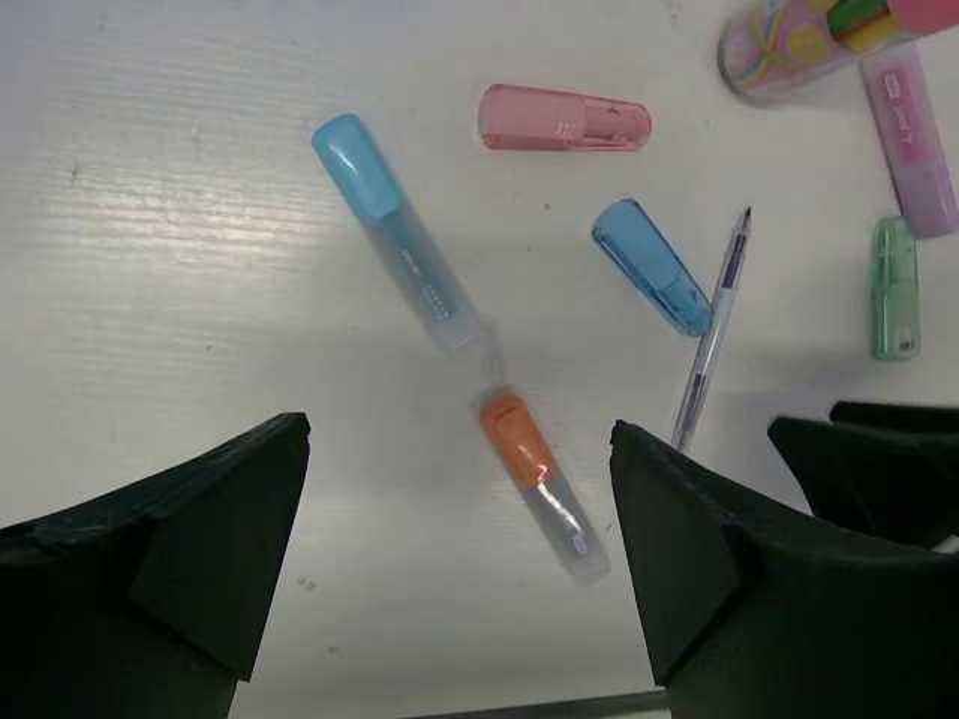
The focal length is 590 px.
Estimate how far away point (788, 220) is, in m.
0.324
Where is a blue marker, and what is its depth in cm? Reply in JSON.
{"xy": [345, 146], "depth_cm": 24.9}
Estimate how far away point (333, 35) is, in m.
0.254
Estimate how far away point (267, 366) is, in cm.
27.1
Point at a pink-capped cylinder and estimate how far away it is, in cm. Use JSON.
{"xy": [520, 119], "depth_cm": 26.8}
